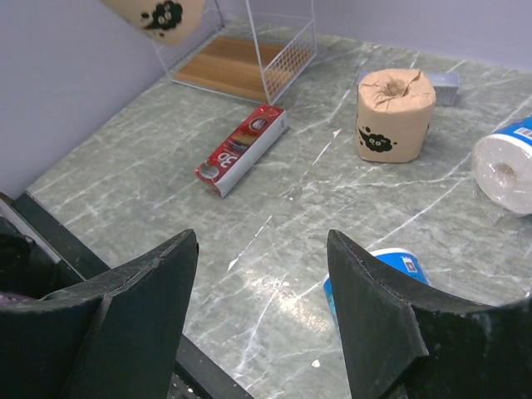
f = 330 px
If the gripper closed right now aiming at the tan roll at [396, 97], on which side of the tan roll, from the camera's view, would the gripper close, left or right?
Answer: left
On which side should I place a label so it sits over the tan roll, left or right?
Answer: right
